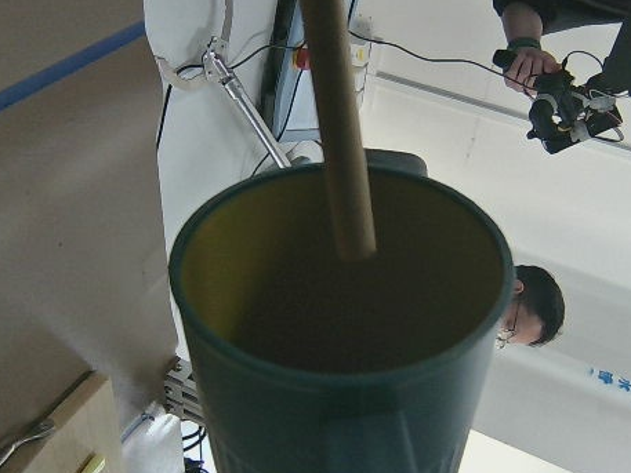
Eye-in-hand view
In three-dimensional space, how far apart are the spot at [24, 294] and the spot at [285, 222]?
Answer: 12.7 inches
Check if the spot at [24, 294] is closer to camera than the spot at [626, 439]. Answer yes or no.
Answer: Yes
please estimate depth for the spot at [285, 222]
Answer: 7.1 inches
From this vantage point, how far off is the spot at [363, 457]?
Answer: 4.4 inches
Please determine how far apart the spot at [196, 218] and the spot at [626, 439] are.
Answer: 108.3 inches
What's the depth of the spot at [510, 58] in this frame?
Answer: 48.8 inches
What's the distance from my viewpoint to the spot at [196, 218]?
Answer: 6.3 inches
